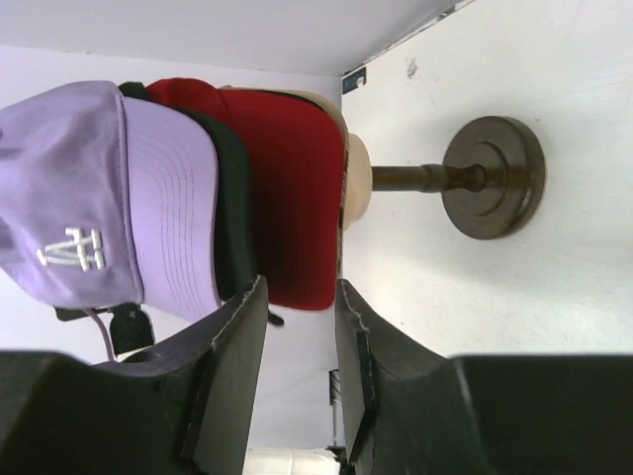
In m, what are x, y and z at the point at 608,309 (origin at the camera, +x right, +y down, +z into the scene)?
(0.284, 0.064, 0.373)

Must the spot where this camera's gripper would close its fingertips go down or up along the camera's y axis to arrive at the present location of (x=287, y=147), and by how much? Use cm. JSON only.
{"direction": "up", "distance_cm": 7.8}

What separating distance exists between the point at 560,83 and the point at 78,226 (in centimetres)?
46.5

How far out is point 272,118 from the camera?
0.835 ft

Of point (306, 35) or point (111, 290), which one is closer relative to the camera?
point (111, 290)

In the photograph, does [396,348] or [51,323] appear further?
[51,323]

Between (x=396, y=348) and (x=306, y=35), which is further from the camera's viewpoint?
(x=306, y=35)

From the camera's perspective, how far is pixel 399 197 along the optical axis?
2.276ft

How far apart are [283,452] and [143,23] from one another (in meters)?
0.751

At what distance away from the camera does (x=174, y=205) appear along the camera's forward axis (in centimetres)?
23.7

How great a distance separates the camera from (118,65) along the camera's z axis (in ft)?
2.440

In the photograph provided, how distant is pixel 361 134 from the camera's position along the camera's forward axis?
800 mm

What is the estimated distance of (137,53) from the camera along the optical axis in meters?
0.734

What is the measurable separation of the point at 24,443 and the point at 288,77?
916mm

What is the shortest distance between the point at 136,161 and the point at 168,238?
5.3cm

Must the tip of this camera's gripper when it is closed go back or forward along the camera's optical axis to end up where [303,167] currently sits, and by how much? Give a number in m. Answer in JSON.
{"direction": "forward", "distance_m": 0.099}

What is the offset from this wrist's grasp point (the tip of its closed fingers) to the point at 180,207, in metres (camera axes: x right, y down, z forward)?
(-0.077, -0.039, 0.087)

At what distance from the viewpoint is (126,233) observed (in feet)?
0.814

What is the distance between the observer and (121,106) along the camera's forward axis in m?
0.253

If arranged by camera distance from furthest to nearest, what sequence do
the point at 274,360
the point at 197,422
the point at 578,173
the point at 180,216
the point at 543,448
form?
1. the point at 274,360
2. the point at 578,173
3. the point at 180,216
4. the point at 197,422
5. the point at 543,448

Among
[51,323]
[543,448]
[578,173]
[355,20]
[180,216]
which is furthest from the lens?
[51,323]

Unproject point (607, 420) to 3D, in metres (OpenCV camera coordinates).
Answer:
(0.024, 0.015, 0.032)

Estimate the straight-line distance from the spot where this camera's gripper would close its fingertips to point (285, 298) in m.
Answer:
0.140

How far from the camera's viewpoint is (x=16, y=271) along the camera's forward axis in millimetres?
282

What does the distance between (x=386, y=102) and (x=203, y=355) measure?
0.710 meters

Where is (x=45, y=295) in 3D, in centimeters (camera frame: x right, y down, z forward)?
(-20.0, 3.8, 28.3)

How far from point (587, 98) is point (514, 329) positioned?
10.60 inches
